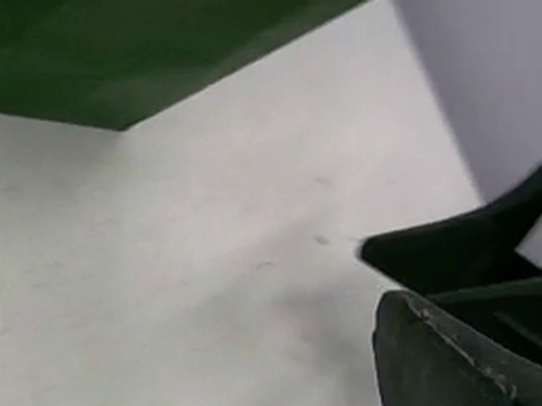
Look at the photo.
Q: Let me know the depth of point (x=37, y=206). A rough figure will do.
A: The camera is 14 inches from point (x=37, y=206).
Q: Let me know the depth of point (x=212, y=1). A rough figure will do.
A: The camera is 12 inches from point (x=212, y=1).
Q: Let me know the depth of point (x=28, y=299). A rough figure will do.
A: The camera is 13 inches from point (x=28, y=299).
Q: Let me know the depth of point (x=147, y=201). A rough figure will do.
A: The camera is 17 inches from point (x=147, y=201).
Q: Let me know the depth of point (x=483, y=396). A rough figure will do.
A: The camera is 4 inches from point (x=483, y=396).
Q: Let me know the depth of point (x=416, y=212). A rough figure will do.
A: The camera is 26 inches from point (x=416, y=212).
